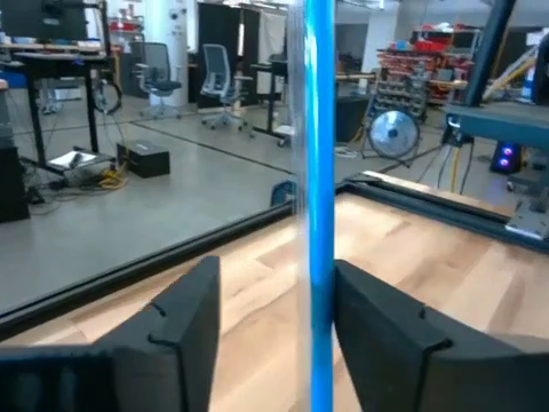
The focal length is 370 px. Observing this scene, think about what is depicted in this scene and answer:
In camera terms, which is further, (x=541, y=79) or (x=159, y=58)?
(x=159, y=58)

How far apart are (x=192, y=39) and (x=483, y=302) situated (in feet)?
19.471

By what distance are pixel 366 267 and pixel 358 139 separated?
4.289m

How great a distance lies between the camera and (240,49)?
5236mm

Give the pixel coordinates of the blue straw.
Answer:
[318,196]

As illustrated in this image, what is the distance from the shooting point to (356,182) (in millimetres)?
784

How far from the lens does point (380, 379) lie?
77 millimetres

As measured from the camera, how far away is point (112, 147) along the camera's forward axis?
3572mm

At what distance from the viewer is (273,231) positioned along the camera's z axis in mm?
577

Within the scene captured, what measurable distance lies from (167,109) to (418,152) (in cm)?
365.3

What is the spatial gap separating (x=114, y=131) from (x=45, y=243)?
231.6 cm

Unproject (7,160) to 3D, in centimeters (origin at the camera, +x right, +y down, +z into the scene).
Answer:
(-167.5, -28.4, 218.5)

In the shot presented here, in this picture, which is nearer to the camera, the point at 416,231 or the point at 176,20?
the point at 416,231

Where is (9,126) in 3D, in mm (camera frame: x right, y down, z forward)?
(-1712, -515, 2255)

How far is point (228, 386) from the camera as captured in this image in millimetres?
304

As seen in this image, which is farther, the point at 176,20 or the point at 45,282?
the point at 176,20

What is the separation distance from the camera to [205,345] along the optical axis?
78mm

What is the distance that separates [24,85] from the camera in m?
2.744
